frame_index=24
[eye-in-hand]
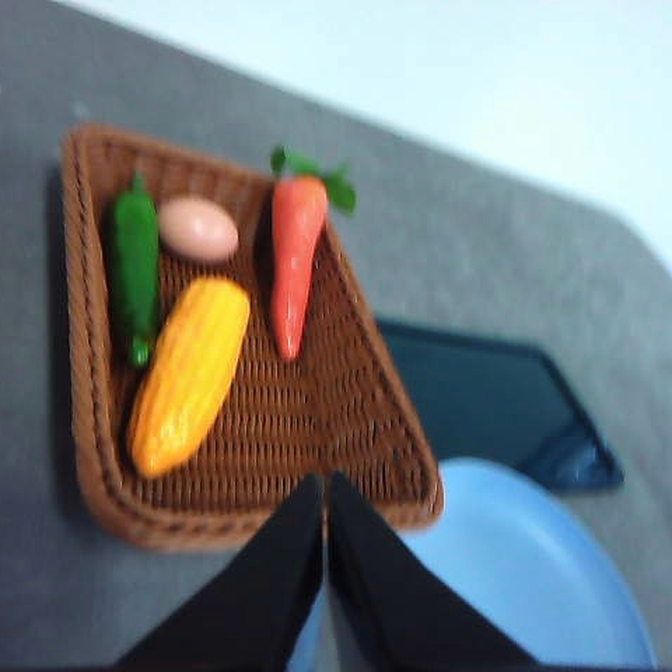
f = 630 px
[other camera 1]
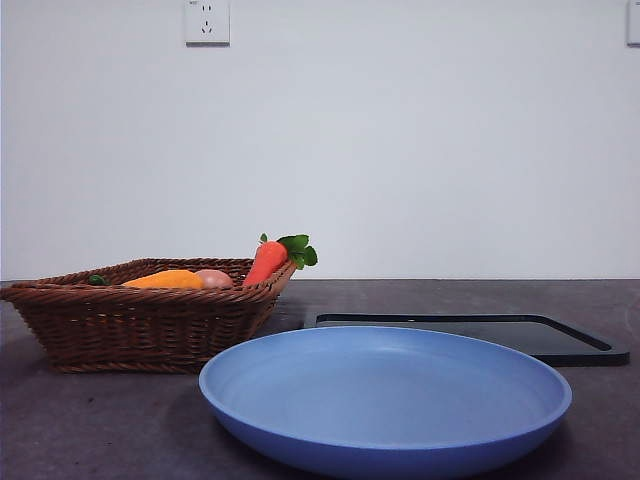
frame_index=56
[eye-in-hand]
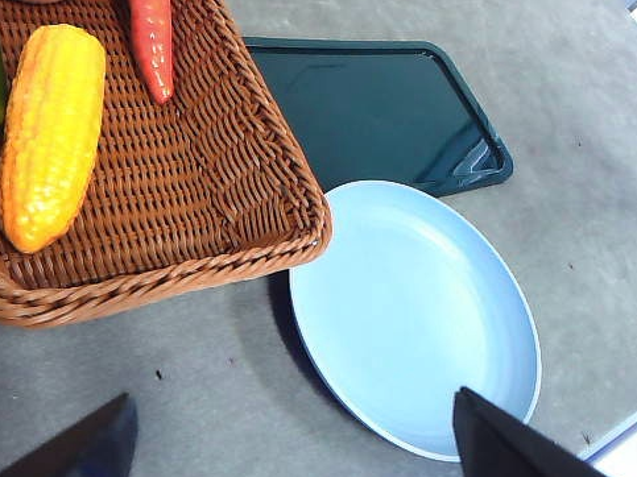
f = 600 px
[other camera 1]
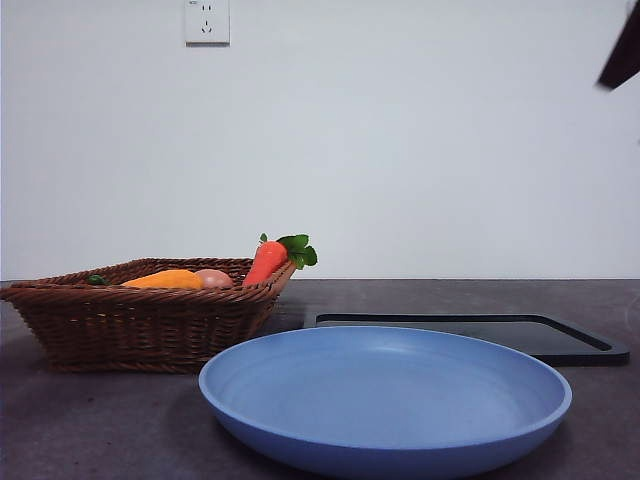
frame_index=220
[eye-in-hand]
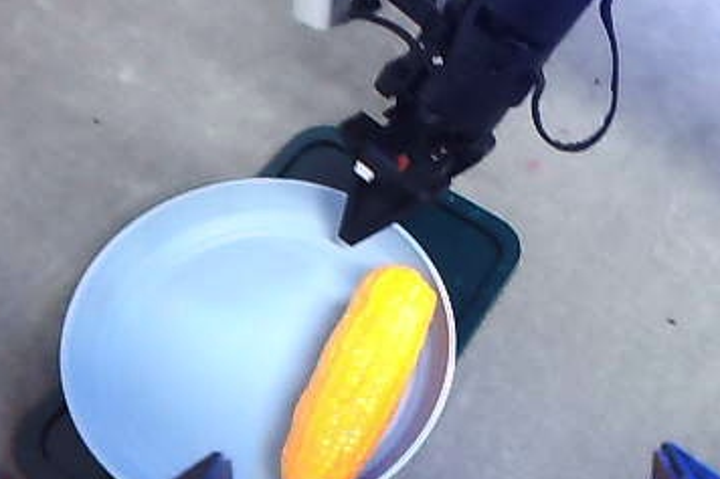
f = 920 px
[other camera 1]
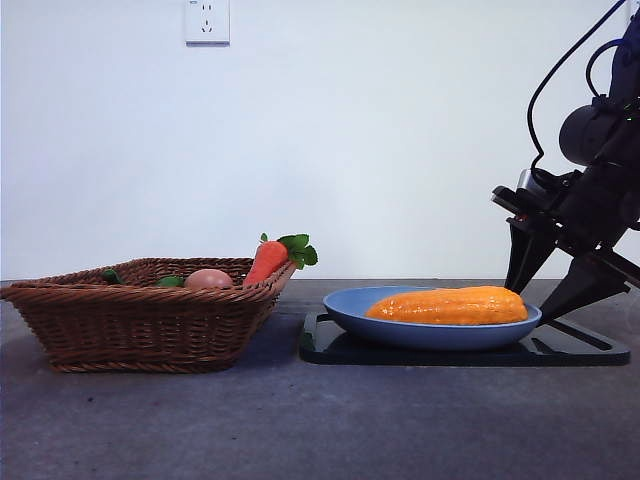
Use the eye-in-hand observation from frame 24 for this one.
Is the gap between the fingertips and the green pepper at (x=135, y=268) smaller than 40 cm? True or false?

true

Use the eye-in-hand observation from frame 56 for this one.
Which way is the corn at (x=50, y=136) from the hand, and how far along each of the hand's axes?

left by 12.2 cm / up by 2.6 cm / forward by 19.4 cm

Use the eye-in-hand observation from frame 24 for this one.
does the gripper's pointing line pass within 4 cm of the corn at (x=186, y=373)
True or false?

false

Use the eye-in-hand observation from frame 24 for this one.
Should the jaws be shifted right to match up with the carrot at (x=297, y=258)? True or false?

false

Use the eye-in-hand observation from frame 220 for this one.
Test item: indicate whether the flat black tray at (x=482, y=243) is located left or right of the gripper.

right

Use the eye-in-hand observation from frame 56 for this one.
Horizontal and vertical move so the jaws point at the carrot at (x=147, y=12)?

left by 9.7 cm / up by 8.6 cm

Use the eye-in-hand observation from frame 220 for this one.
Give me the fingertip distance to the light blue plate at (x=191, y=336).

~41.6 cm

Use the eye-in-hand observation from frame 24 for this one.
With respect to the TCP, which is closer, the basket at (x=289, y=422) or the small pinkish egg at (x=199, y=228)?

the basket

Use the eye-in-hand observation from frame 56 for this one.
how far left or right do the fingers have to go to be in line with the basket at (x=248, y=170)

left by 3.1 cm

